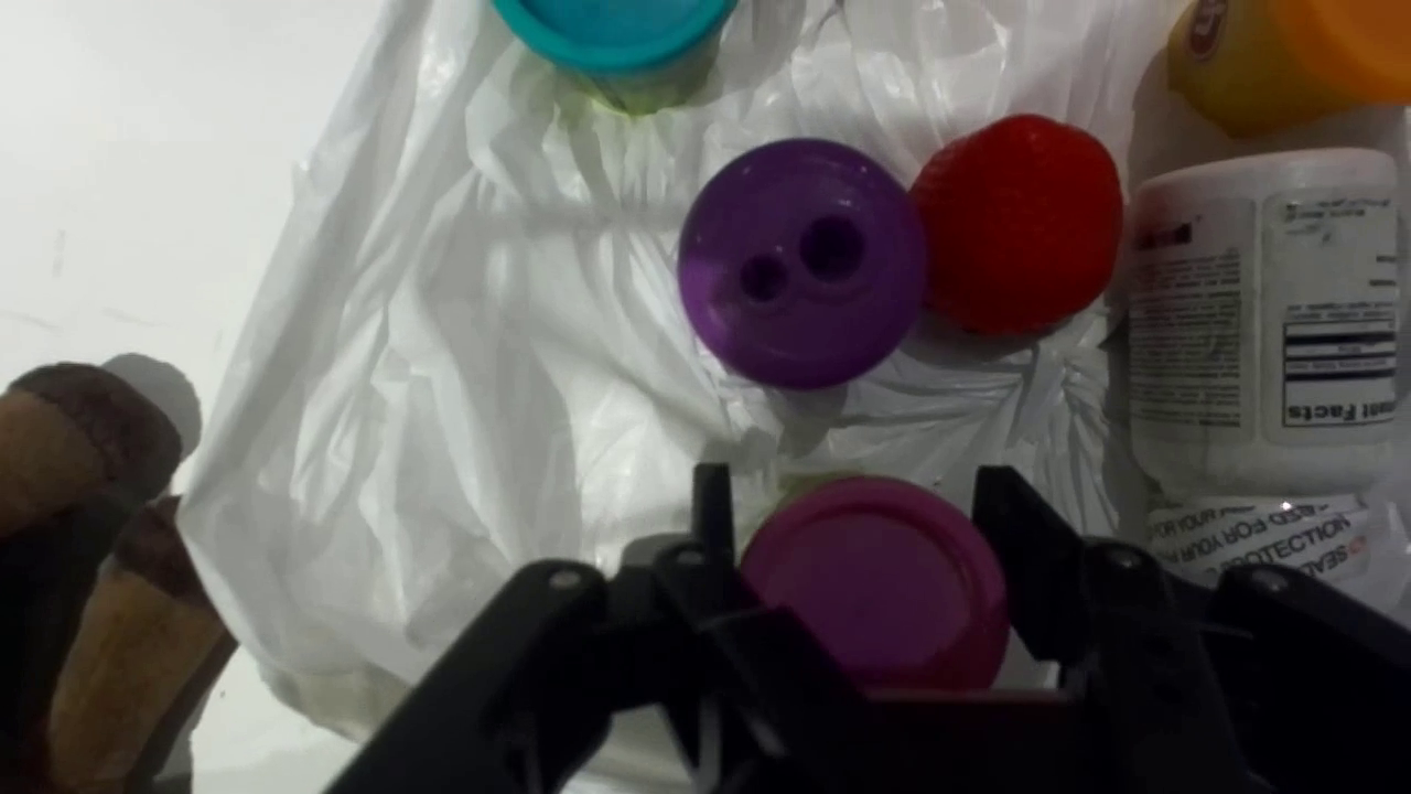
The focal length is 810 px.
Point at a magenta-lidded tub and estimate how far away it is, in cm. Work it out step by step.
Location: (883, 579)
Opposite edges: (797, 498), (996, 675)
Span in the image = sqrt((996 - 797)^2 + (675 - 498)^2) = 266 px
Real span ≈ 4.5 cm
Distance = focal length * real span / span in the image = 810 * 4.5 / 266 = 13.7 cm
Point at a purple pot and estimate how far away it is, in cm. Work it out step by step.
Location: (799, 266)
Opposite edges: (797, 389), (806, 139)
Span in the image = sqrt((806 - 797)^2 + (389 - 139)^2) = 250 px
Real span ≈ 4.4 cm
Distance = focal length * real span / span in the image = 810 * 4.4 / 250 = 14.3 cm
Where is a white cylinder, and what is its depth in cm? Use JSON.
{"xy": [1262, 320], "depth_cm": 15.3}
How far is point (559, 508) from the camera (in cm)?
19.4
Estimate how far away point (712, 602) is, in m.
0.110
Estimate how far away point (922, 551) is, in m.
0.143
